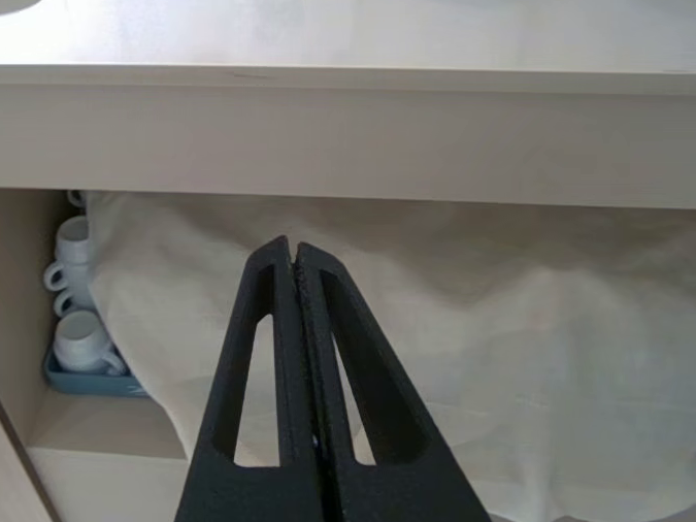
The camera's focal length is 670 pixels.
**Question:** how far the spot at pixel 329,227 from the spot at pixel 52,438
Answer in centimetres.
**Answer:** 41.4 cm

**Question:** What depth does the camera see the spot at pixel 329,227 at? Answer in centimetres.
**Answer:** 74.0 cm

**Question:** Estimate how far from the lens the spot at pixel 476,135 is. Answer in centimetres.
**Answer:** 46.3 cm

